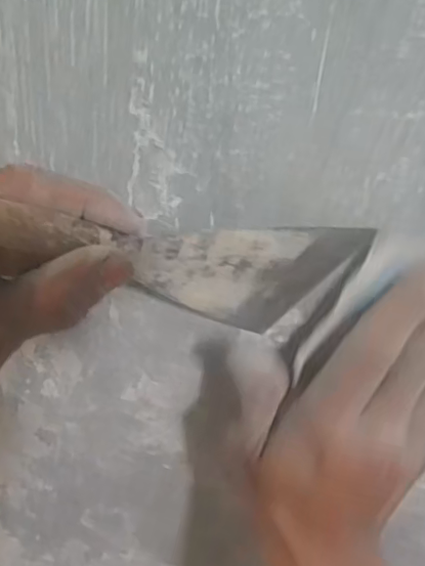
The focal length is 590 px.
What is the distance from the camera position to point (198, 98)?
0.638ft

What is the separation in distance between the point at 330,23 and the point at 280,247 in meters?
0.079

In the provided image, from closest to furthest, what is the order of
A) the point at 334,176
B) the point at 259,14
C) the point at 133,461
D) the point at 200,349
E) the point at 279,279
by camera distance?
the point at 259,14 < the point at 334,176 < the point at 279,279 < the point at 200,349 < the point at 133,461

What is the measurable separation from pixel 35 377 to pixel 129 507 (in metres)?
0.155

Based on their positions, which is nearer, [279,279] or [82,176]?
[82,176]

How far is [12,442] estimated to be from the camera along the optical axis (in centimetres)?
36.8

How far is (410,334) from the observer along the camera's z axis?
0.809 feet

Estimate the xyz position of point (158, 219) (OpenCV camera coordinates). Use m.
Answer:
(-0.023, -0.025, 0.233)

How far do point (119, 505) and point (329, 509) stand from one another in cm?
20.0

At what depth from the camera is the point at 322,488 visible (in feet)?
0.861

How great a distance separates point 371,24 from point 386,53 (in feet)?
0.035

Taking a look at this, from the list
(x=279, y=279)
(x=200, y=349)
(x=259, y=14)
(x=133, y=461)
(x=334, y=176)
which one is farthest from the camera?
(x=133, y=461)

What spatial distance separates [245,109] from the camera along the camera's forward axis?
0.197m

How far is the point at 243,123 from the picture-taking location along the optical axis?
20.1 centimetres

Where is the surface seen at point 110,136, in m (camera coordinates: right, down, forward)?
(-0.037, -0.053, 0.206)

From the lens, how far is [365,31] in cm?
17.9

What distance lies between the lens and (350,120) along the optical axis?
0.200m

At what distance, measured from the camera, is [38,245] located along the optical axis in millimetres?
169

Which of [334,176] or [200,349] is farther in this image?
[200,349]

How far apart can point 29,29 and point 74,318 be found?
0.094 metres

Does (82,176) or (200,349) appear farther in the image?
(200,349)

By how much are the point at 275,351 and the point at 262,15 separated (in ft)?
0.507

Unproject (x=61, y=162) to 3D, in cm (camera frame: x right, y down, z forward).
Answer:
(-5.7, -4.6, 21.5)
